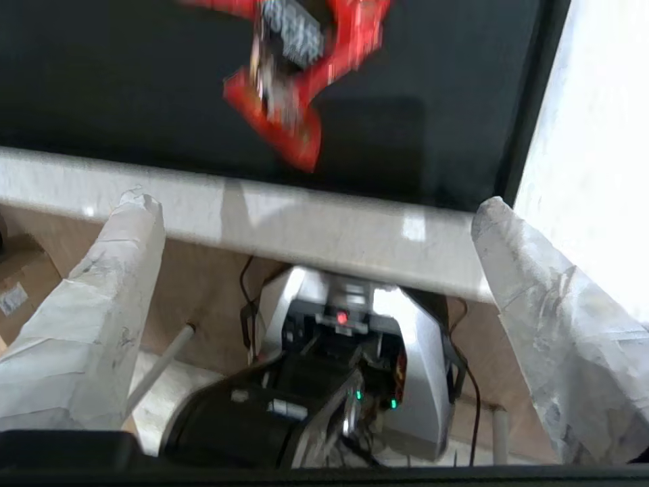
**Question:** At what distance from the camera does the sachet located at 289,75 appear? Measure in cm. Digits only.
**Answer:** 17.9

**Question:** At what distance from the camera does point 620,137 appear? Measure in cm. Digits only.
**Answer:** 16.3

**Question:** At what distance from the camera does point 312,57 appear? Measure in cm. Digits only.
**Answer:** 16.9

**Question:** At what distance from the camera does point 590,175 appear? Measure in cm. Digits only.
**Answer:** 17.2

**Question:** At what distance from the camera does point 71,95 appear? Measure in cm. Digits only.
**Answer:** 22.5

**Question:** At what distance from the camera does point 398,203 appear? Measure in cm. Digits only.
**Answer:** 19.8

